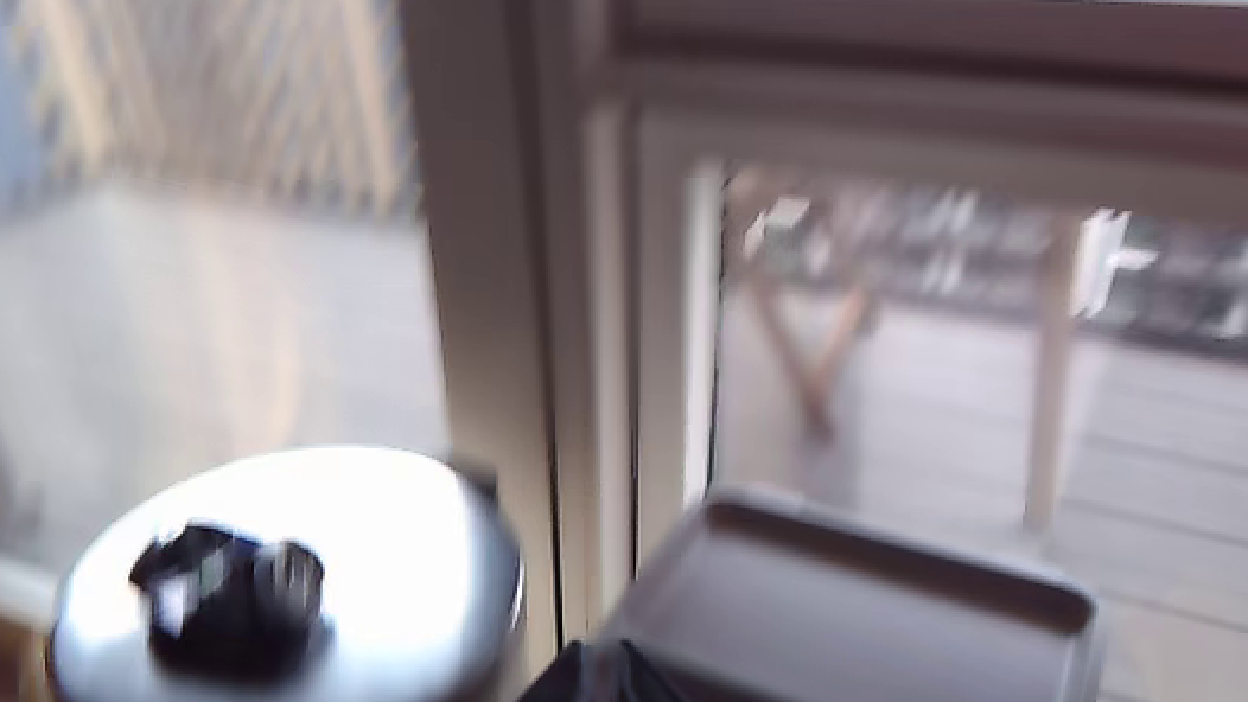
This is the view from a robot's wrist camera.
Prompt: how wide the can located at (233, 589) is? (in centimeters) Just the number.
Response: 11.8

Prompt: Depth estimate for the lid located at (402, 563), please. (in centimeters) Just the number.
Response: 72.0

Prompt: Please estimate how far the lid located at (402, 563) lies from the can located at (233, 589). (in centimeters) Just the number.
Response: 12.0

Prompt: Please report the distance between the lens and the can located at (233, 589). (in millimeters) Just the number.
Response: 634

